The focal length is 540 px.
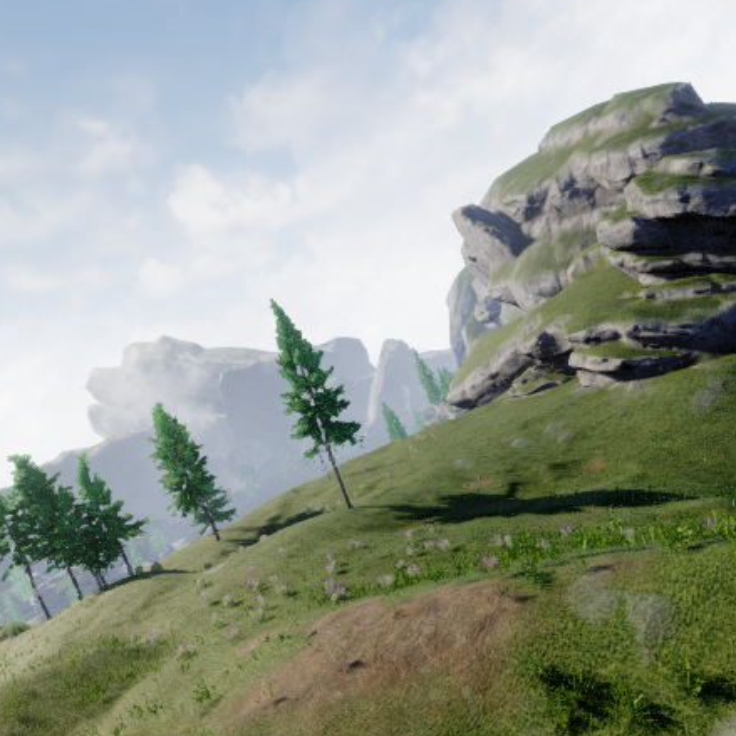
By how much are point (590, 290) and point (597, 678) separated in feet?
166

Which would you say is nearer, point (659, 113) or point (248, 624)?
point (248, 624)

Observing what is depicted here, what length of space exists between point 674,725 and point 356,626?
8752 millimetres

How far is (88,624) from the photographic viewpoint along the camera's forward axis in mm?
30131

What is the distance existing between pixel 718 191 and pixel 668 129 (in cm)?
2740

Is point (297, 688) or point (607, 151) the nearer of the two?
point (297, 688)

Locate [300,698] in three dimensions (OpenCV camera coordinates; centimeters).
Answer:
(-165, 815, 1305)

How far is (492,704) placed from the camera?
36.0ft

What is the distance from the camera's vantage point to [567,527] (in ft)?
74.8

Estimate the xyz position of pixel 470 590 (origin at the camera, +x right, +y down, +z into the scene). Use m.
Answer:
(2.80, 6.11, 14.56)

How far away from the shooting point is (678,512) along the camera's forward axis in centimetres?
2274

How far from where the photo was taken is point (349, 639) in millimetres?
14990

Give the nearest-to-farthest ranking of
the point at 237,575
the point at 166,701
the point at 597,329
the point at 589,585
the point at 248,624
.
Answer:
the point at 589,585 < the point at 166,701 < the point at 248,624 < the point at 237,575 < the point at 597,329

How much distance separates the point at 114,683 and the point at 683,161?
50897 millimetres

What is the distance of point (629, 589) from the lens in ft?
39.0

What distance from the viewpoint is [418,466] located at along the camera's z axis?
148ft

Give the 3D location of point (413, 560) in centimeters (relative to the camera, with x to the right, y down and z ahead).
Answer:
(201, 856, 2361)

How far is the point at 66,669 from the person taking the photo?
69.8 ft

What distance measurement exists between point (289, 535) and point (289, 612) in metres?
14.8

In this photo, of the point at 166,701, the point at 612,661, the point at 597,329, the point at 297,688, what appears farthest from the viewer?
the point at 597,329

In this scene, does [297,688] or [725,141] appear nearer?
[297,688]

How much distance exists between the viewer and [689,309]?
41.5m

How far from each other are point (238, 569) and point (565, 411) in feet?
91.6
